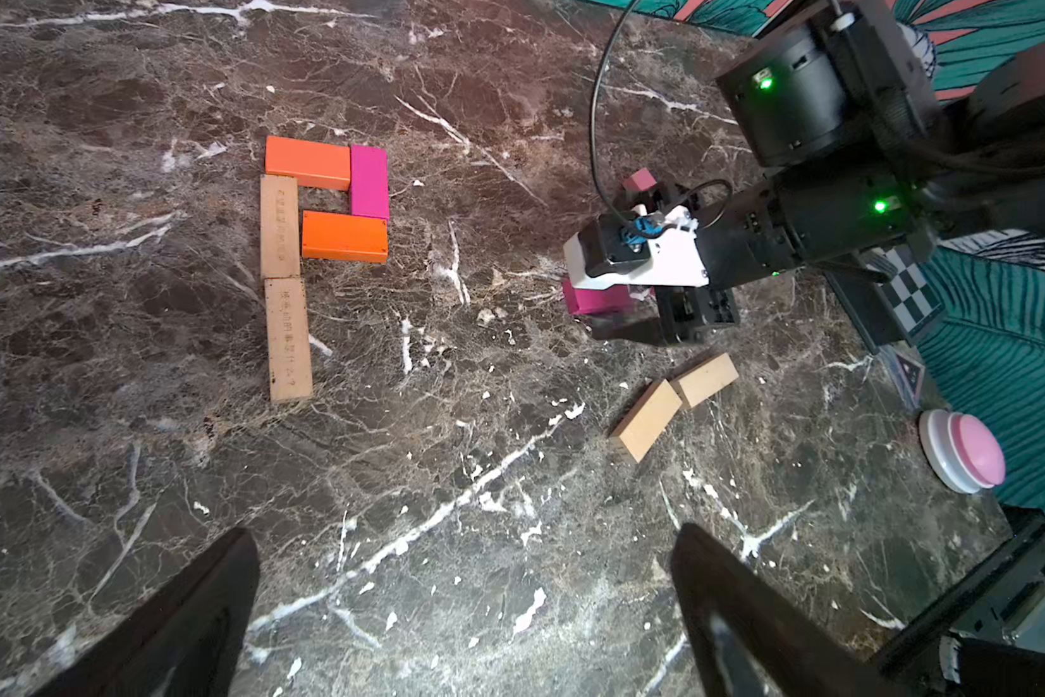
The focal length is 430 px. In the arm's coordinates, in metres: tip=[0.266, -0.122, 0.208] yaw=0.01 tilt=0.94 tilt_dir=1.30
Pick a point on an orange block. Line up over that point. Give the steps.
Orange block: pixel (338, 236)
Spot straight below the gripper: (347, 522)
Error right in the image ≈ -0.027 m
Error up in the image ≈ 0.175 m
Image right, in the arm's axes = (cos(yaw), sin(yaw)) = (cos(0.01), sin(0.01)) = (1.000, 0.010)
Image up, in the arm's axes = (-sin(yaw), cos(yaw)) = (-0.010, 1.000)
Move = error right × image right + error up × image up = -0.027 × (1.000, 0.010) + 0.175 × (-0.010, 1.000) = (-0.029, 0.175) m
New position = tip + move = (0.266, -0.122) + (-0.029, 0.175) = (0.237, 0.053) m
Length of the move = √((-0.029)² + 0.175²) = 0.177 m
Already lined up (within 0.02 m)? 0.177 ≥ 0.02, so no
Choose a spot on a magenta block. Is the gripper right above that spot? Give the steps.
Magenta block: pixel (367, 186)
Spot straight below the gripper: (347, 522)
Error right in the image ≈ -0.011 m, after correcting for the viewing angle (in raw pixels, the point is right of the landing spot)
Error up in the image ≈ 0.220 m
Image right, in the arm's axes = (cos(yaw), sin(yaw)) = (cos(0.01), sin(0.01)) = (1.000, 0.010)
Image up, in the arm's axes = (-sin(yaw), cos(yaw)) = (-0.010, 1.000)
Move = error right × image right + error up × image up = -0.011 × (1.000, 0.010) + 0.220 × (-0.010, 1.000) = (-0.013, 0.220) m
New position = tip + move = (0.266, -0.122) + (-0.013, 0.220) = (0.253, 0.098) m
Length of the move = √((-0.013)² + 0.220²) = 0.220 m
Lined up (within 0.02 m)? 0.220 ≥ 0.02, so no
